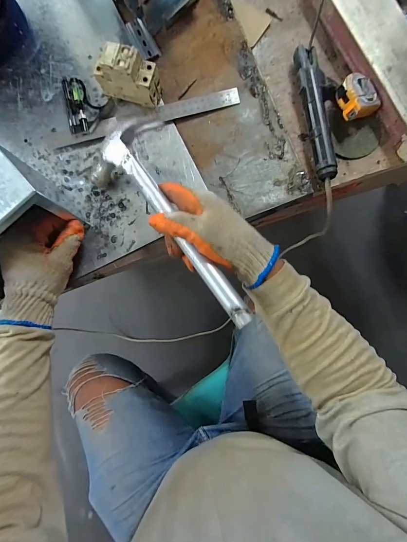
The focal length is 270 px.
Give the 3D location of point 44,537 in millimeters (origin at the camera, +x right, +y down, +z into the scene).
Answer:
(-150, 253, 258)

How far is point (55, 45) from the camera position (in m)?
0.450

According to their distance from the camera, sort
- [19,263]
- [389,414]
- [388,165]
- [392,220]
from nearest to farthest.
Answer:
[389,414]
[19,263]
[388,165]
[392,220]

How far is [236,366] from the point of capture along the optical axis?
0.581 meters

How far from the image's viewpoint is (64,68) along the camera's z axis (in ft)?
1.454

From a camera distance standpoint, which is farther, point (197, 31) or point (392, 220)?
point (392, 220)

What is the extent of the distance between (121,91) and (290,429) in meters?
0.610

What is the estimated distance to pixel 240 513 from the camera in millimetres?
291

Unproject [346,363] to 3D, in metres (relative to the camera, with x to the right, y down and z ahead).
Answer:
(0.165, 0.107, 0.314)

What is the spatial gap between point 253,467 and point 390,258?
1.162 meters

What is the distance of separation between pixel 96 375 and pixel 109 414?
8.8cm

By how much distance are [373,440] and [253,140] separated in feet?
1.308

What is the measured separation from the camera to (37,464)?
0.293 metres

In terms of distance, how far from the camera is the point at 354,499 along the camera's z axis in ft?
0.808

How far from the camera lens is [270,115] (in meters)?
0.408

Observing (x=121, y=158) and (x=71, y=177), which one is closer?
(x=121, y=158)

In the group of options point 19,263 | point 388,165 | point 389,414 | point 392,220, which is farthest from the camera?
point 392,220

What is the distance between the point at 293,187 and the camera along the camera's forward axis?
0.396 meters

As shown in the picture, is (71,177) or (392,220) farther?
(392,220)

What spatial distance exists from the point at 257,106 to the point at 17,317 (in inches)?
17.33

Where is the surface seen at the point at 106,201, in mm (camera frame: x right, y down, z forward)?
(-148, -106, 415)

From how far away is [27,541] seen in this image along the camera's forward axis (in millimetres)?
246

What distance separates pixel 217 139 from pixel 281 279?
0.786 ft
